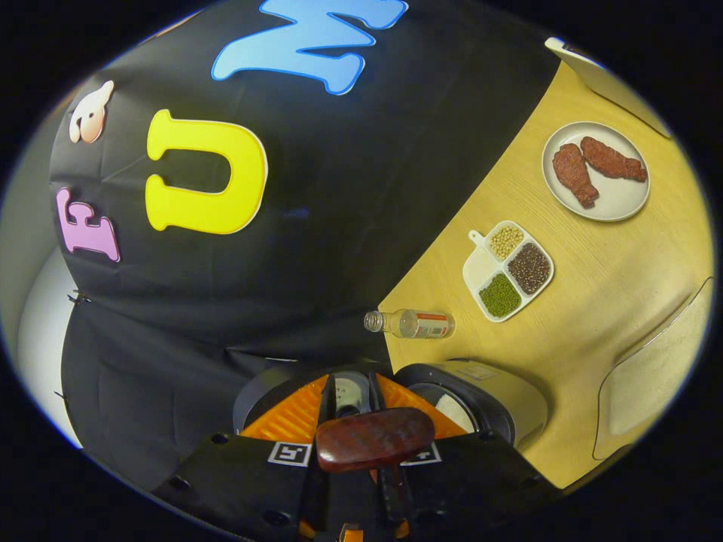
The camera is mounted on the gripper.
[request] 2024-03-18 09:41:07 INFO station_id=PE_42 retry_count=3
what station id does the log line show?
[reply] PE_42
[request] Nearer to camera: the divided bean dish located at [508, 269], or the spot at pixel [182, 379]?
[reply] divided bean dish located at [508, 269]
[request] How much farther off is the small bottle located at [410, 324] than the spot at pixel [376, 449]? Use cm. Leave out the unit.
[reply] 35.4
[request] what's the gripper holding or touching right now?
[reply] it seems to be holding a shiny, dark reddish-brown oblong thing.
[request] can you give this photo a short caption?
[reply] robot gripper by a table of food and colourful letters
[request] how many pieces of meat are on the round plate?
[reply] two
